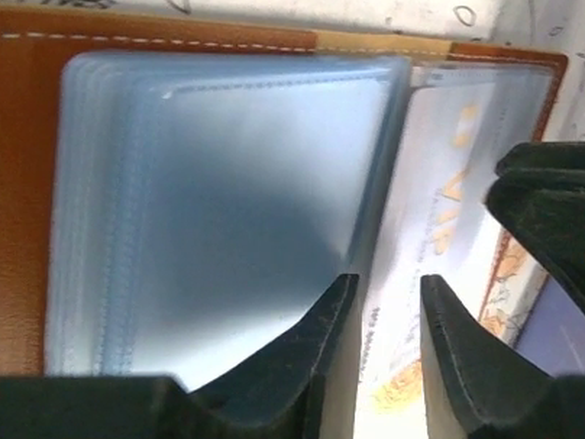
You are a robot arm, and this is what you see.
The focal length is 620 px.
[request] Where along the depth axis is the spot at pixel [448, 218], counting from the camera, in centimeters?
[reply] 18.2
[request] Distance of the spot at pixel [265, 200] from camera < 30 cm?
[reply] yes
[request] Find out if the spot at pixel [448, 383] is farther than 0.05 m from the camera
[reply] yes
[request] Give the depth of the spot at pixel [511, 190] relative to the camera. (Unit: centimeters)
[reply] 15.4
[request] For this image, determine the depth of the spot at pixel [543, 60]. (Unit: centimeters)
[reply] 17.3
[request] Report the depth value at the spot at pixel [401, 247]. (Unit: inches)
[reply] 6.8
